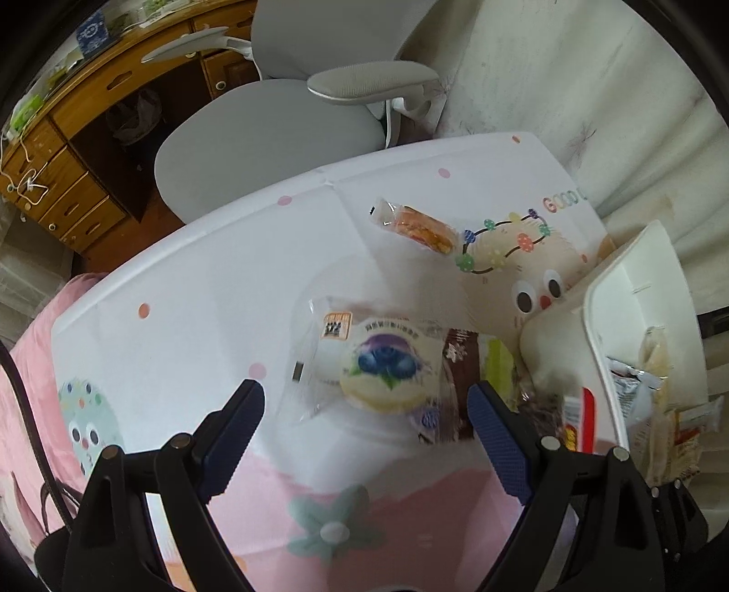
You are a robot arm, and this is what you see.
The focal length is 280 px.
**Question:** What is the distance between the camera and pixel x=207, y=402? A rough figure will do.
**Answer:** ~17 centimeters

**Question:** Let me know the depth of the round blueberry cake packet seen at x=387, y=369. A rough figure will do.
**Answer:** ~15 centimeters

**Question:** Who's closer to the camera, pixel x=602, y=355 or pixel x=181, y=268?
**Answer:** pixel x=602, y=355

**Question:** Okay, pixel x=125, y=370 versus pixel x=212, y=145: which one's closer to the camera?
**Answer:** pixel x=125, y=370

